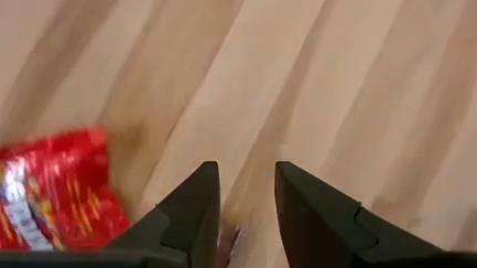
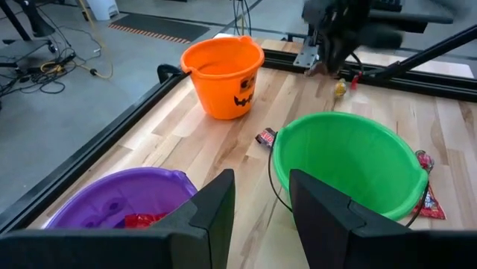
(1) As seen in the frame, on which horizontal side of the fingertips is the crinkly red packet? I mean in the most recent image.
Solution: Left.
